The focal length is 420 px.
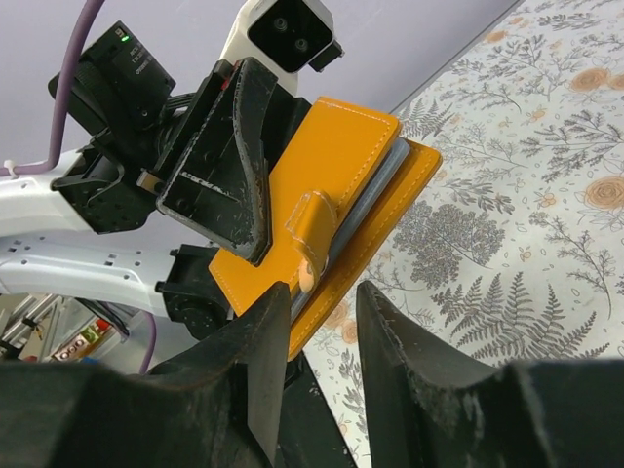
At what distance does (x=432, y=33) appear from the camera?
758mm

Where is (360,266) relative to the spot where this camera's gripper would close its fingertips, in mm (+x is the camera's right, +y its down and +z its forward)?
(15, -7, 14)

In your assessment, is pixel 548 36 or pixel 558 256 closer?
pixel 558 256

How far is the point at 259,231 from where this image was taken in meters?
0.185

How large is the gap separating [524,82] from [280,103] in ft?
1.425

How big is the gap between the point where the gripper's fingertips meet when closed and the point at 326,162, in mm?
58

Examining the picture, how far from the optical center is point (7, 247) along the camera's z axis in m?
0.455

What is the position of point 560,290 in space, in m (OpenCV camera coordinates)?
(0.211, 0.048, 0.349)

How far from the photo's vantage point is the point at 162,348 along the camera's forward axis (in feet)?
2.199

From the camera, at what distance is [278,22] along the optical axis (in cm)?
25.4

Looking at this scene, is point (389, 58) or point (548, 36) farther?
point (389, 58)

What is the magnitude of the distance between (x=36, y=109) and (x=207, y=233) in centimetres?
56.0

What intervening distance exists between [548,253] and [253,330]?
361 mm

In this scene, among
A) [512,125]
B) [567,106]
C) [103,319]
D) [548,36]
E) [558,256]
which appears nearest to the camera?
[558,256]

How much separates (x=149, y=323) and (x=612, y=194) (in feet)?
2.277

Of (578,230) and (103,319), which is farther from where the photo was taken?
(103,319)

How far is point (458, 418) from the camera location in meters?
0.043

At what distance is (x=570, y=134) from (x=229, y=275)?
0.424m

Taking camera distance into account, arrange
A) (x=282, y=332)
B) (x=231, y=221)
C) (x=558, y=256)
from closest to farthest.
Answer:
(x=282, y=332)
(x=231, y=221)
(x=558, y=256)

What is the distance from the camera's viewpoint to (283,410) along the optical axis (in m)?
0.445

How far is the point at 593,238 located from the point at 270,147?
0.981 feet

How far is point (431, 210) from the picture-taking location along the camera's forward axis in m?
0.505

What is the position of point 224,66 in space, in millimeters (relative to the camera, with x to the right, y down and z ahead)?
(-50, -97, 246)

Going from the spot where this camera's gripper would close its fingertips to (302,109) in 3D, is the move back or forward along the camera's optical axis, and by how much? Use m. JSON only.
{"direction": "forward", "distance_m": 0.109}

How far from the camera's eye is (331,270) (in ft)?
0.546

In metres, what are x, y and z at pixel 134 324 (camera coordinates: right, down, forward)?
(-0.328, 0.167, 0.784)

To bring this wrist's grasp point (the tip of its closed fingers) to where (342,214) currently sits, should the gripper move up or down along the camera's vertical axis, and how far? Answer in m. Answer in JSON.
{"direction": "up", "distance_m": 0.028}
